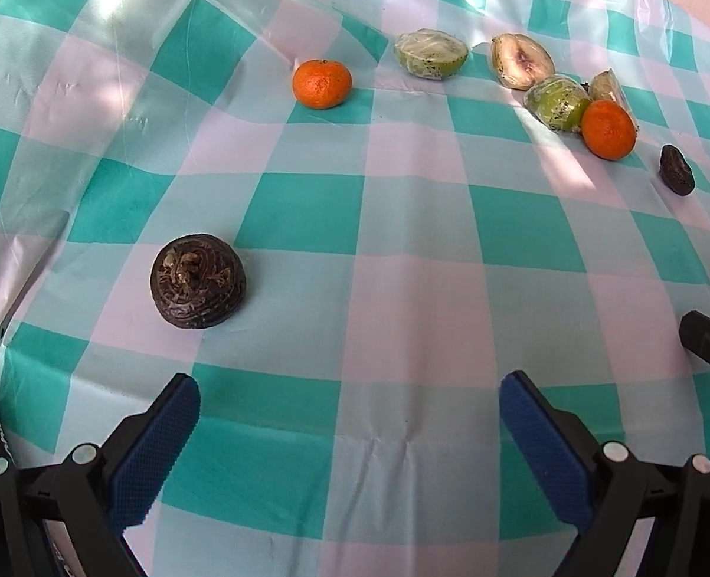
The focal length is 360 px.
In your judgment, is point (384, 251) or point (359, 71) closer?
point (384, 251)

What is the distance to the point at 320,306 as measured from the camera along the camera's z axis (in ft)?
0.47

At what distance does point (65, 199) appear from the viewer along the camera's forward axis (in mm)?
154

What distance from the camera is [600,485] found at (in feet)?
0.19

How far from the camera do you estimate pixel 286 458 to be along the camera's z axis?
108 mm

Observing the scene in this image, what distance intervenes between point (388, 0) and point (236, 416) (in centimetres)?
38.3

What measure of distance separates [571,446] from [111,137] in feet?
0.79

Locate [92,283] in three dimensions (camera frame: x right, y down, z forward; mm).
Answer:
(-131, -1, 147)

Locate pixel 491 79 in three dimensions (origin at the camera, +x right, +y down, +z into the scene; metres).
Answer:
(0.128, -0.192, 0.281)

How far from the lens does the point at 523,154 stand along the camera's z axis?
0.21 metres

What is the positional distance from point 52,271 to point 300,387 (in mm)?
159

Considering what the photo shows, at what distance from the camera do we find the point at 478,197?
18.0 cm

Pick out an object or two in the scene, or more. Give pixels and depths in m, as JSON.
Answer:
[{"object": "wrapped green fruit", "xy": [558, 102], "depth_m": 0.215}, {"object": "green-and-white checked tablecloth", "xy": [412, 253], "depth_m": 0.158}, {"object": "dark wrinkled fruit", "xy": [196, 281], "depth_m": 0.124}]

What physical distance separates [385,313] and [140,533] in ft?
0.41

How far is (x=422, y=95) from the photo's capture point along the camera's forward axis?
24.9 centimetres

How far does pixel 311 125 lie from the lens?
220 millimetres

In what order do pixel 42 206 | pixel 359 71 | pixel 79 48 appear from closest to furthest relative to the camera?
pixel 79 48 < pixel 42 206 < pixel 359 71

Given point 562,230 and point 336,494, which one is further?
point 562,230
